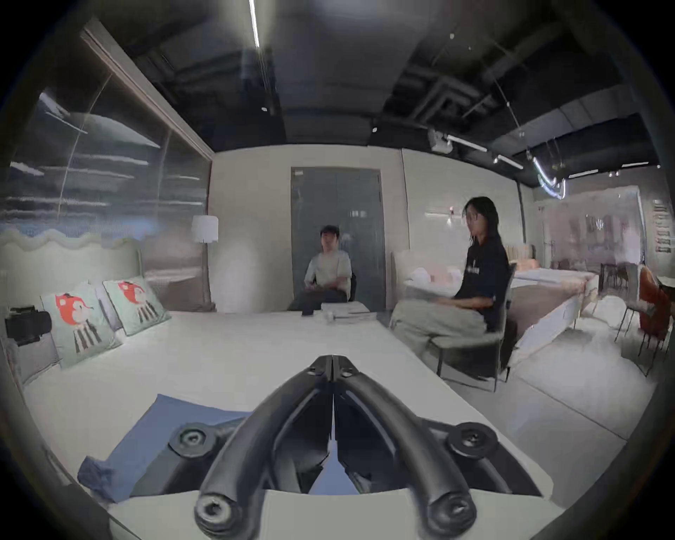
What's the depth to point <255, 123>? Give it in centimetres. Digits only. 268.3
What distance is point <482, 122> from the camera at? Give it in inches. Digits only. 95.9
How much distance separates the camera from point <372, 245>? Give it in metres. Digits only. 3.084
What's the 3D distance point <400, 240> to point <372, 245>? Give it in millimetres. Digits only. 480
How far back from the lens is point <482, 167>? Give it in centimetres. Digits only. 328.4
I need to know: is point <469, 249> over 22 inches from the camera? Yes.
